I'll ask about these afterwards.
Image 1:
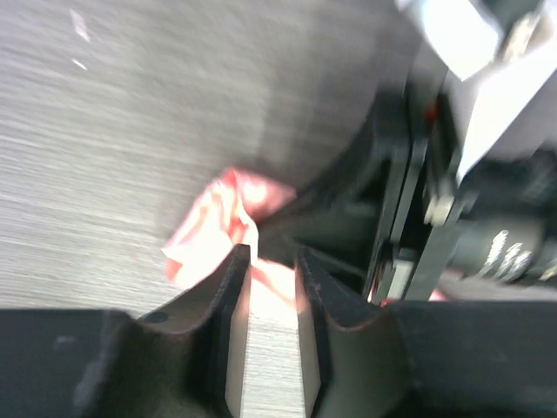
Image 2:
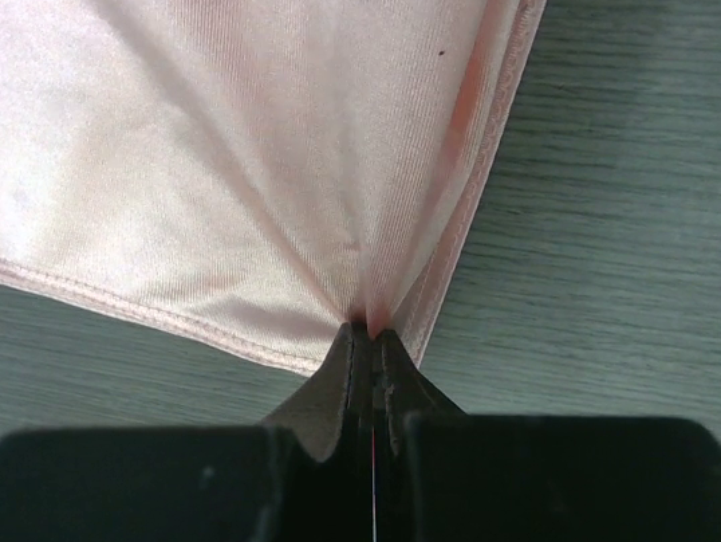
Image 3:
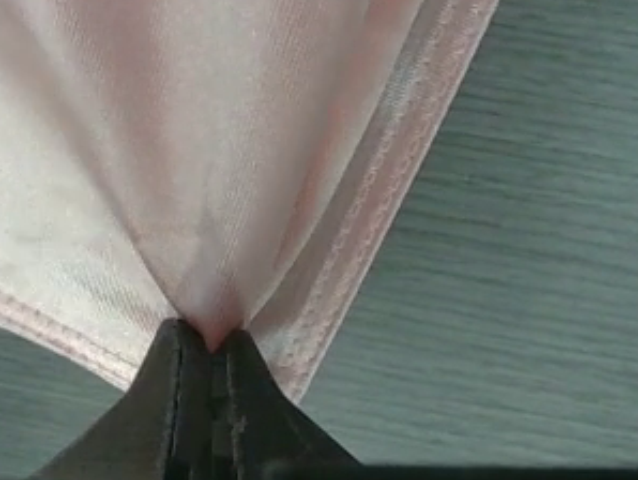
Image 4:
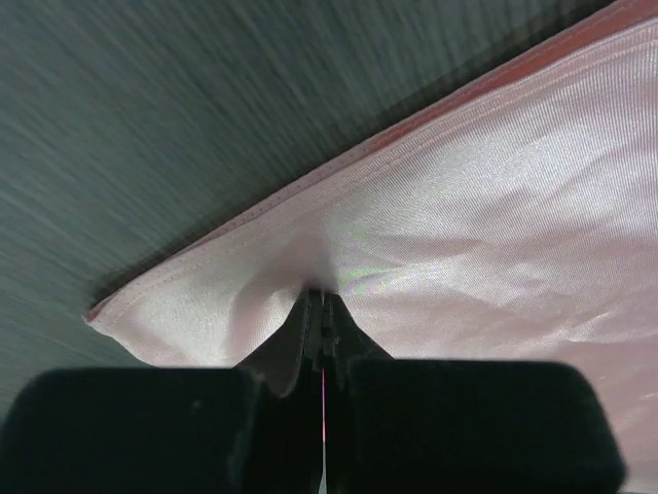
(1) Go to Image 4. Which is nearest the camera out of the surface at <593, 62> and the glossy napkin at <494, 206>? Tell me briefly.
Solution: Going with the surface at <593, 62>.
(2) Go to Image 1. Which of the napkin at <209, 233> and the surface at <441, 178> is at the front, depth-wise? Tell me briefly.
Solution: Looks like the surface at <441, 178>.
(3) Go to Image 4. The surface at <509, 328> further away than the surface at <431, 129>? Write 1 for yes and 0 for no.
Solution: 1
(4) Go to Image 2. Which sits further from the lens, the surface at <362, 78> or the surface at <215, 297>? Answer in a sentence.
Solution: The more distant is the surface at <215, 297>.
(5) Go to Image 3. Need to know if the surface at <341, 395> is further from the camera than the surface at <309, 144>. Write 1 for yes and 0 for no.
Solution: 1
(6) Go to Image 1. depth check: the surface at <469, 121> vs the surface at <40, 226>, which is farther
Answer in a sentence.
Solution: The surface at <40, 226> is farther.
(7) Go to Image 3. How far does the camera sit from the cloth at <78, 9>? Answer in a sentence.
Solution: The camera is 136 millimetres from the cloth at <78, 9>.
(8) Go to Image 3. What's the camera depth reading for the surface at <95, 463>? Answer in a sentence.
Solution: It's roughly 85 millimetres from the lens.
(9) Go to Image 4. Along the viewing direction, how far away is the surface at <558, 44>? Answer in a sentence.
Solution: It's 90 millimetres away.
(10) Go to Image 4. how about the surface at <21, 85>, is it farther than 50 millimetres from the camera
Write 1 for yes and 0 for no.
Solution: 1
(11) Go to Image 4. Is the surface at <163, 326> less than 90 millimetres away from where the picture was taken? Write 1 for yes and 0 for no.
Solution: 0
